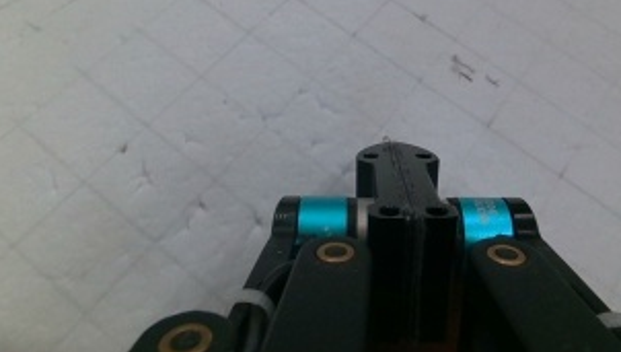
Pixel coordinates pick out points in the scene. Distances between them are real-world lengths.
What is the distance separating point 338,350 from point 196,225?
6.7 cm

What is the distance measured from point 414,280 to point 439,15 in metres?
0.095

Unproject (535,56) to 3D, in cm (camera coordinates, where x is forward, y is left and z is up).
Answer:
(13.1, -7.0, 3.7)

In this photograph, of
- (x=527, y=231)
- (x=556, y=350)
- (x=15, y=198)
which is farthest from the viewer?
(x=15, y=198)

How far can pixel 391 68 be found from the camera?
128 mm

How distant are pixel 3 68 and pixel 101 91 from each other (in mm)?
27

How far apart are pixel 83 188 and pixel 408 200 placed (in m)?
0.080

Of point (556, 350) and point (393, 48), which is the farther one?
point (393, 48)

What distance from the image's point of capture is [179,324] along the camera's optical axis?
0.059 m

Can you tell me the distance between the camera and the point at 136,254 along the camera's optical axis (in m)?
0.107

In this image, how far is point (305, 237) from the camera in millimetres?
79

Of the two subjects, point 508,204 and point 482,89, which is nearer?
point 508,204

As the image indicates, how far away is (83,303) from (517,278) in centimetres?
9.0

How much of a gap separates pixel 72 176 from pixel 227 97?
0.042 meters

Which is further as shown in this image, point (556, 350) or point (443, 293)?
point (443, 293)

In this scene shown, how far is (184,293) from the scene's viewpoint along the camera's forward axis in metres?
0.104

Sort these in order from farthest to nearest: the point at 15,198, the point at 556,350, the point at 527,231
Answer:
1. the point at 15,198
2. the point at 527,231
3. the point at 556,350

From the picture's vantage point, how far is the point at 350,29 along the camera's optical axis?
133 millimetres

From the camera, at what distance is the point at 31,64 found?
0.125 meters

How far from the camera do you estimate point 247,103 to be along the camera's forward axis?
123 millimetres

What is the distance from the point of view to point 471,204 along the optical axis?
77mm

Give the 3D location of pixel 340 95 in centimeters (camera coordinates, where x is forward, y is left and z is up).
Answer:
(12.4, -0.9, 2.3)

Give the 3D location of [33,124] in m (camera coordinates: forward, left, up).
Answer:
(0.119, 0.070, 0.013)
